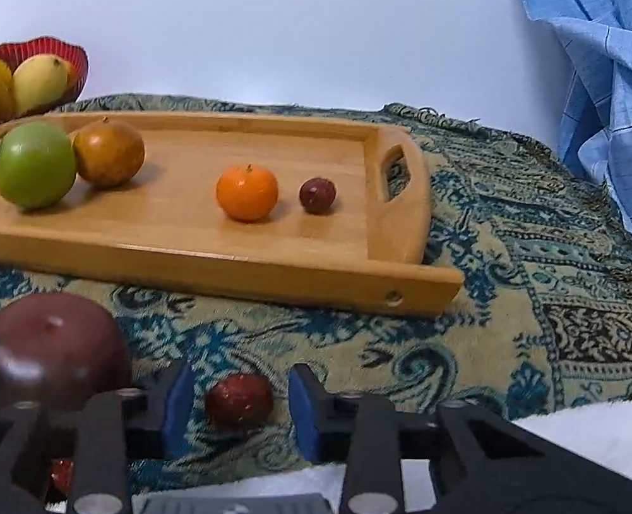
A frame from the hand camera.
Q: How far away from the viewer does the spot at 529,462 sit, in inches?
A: The camera is separated from the spot at 529,462 by 2.6 in.
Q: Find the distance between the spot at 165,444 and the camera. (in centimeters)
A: Along the camera's viewing axis, the spot at 165,444 is 8.9 cm out.
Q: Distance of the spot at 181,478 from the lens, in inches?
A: Looking through the camera, the spot at 181,478 is about 6.0 in away.
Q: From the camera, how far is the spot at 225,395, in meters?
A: The depth of the spot at 225,395 is 0.169 m.
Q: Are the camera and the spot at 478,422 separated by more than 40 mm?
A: Yep.
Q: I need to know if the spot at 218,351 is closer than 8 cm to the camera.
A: Nope.
